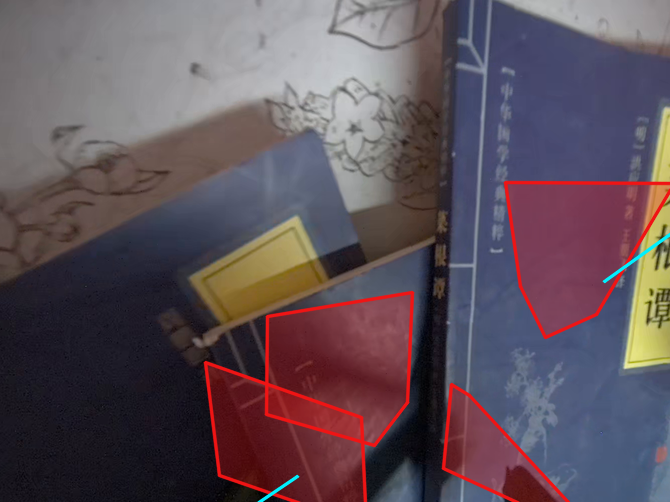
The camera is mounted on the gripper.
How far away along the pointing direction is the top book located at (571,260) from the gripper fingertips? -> roughly 4.2cm
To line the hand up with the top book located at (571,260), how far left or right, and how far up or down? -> 6.4cm to the right, 4.7cm up
